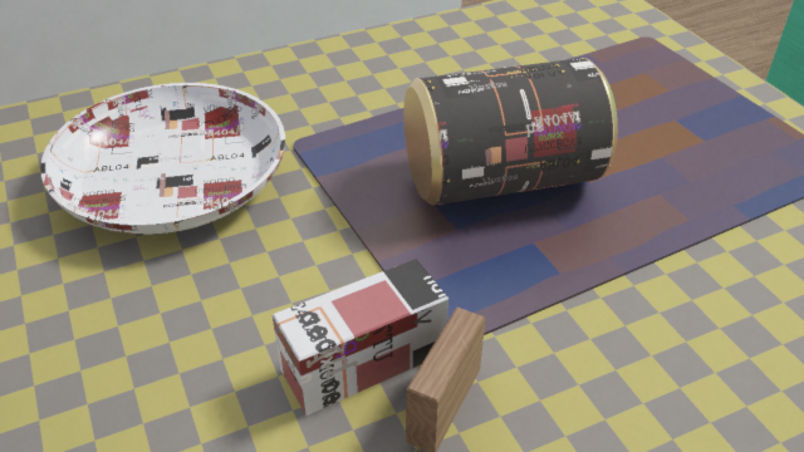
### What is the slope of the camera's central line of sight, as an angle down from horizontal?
42 deg

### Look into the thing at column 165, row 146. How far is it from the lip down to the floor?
19 millimetres

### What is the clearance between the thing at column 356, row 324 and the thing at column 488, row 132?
65 millimetres

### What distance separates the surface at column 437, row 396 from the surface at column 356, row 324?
52 millimetres

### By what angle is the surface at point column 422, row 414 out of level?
90 deg

